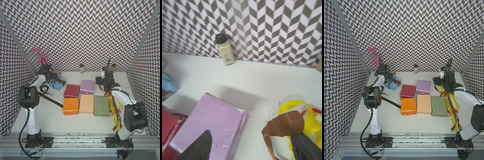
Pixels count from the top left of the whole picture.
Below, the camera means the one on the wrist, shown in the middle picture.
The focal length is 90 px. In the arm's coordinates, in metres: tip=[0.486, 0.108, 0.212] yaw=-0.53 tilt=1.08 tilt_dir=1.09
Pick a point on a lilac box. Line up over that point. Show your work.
Lilac box: pixel (215, 116)
Going straight down, the gripper lands at: (252, 144)
Gap right in the picture ≈ -0.087 m
Gap up in the picture ≈ 0.049 m
Picture right, in the arm's axes = (cos(yaw), sin(yaw)) = (cos(-0.53), sin(-0.53)) = (0.863, -0.506)
Picture up, in the arm's axes = (-sin(yaw), cos(yaw)) = (0.506, 0.863)
Move = gap right * picture right + gap up * picture up = -0.087 * (0.863, -0.506) + 0.049 * (0.506, 0.863) = (-0.050, 0.086) m
Target = tip + move = (0.486, 0.108) + (-0.050, 0.086) = (0.436, 0.194) m
Length of the move = sqrt((-0.050)^2 + 0.086^2) = 0.099 m
Lined up already (within 0.02 m)? 0.099 >= 0.02, so no
